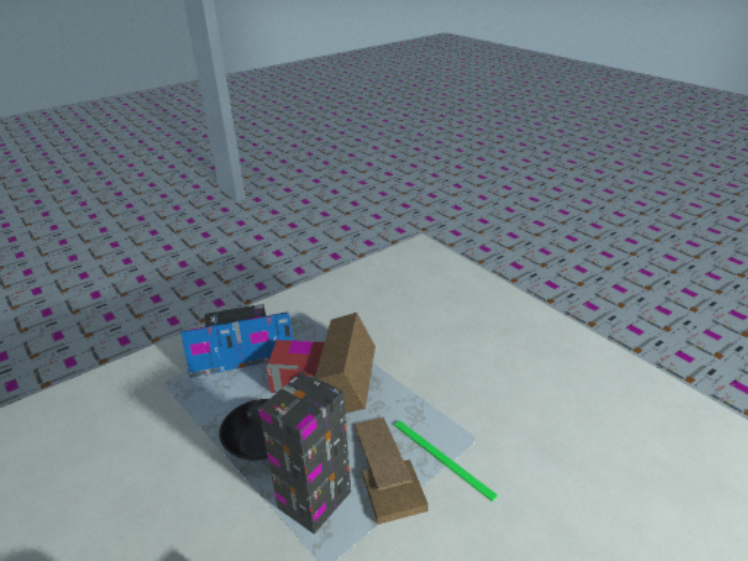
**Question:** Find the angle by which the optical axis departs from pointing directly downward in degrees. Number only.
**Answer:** 56

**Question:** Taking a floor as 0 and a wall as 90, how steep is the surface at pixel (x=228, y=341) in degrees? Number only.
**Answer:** 68

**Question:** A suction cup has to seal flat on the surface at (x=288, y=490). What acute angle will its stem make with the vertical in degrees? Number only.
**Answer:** 90

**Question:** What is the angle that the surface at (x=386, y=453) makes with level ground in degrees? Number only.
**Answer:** 9

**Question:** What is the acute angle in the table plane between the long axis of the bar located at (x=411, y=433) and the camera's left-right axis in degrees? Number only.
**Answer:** 47

